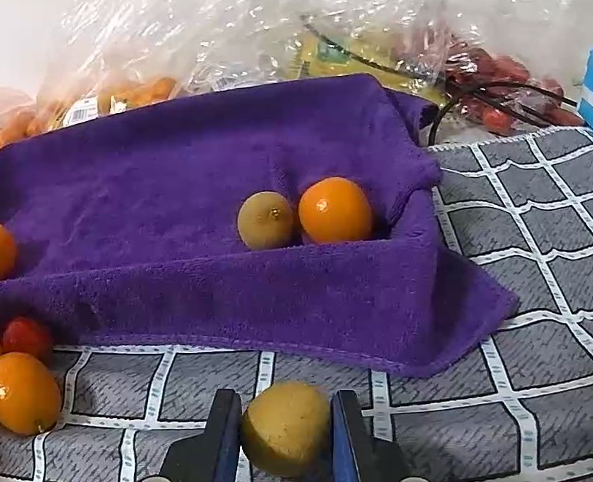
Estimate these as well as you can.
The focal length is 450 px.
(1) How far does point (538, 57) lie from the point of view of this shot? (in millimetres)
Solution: 329mm
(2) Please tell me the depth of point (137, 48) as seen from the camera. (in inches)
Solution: 15.2in
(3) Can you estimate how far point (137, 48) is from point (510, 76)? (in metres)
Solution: 0.331m
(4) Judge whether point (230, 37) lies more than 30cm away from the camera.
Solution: yes
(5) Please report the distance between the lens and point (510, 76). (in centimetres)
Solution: 30.8cm
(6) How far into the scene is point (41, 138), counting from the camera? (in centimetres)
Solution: 34.4cm
